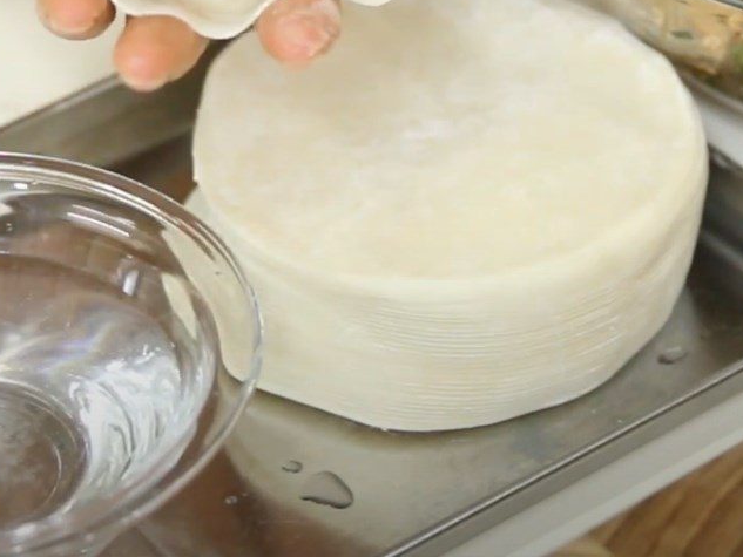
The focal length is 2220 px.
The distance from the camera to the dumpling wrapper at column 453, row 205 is 46 centimeters.
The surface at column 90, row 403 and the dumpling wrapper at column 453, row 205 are 8 centimeters apart.
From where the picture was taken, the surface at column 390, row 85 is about 49 centimeters away.
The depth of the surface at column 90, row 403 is 43 centimeters.
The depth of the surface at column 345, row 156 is 47 centimeters.
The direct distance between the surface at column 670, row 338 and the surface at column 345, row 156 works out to 8 centimeters.
